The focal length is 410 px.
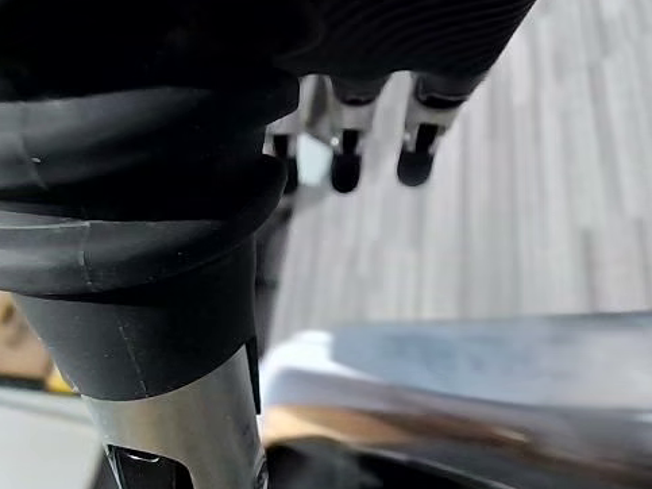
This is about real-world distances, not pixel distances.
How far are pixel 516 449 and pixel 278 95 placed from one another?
19.8 cm

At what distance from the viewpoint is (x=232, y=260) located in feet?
0.256

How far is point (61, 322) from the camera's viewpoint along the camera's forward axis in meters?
0.067

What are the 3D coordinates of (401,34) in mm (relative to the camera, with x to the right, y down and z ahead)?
(14, -40, 78)

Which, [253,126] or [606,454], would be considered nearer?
[253,126]

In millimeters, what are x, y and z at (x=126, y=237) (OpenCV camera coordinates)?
(-31, -1, 60)

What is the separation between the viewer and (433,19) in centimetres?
7.6

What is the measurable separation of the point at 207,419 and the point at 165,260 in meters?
0.050

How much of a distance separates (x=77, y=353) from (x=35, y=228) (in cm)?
2.6

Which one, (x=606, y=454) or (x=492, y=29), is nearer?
(x=492, y=29)

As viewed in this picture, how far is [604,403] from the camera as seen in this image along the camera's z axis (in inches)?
7.44

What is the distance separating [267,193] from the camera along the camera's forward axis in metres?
0.077

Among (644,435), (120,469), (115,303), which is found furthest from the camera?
(644,435)

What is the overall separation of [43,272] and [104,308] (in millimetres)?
12

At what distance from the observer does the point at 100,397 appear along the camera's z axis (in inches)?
3.09

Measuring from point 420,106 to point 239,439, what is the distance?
11.5 cm

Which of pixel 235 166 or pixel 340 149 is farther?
pixel 340 149

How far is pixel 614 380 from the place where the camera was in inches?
7.56

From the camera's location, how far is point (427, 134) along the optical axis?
0.155 metres

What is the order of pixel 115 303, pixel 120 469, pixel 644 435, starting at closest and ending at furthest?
pixel 115 303, pixel 120 469, pixel 644 435

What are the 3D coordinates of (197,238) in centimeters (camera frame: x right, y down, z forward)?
(-2.1, -0.1, 6.5)

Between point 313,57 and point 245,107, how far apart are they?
2.8 cm

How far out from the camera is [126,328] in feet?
0.231
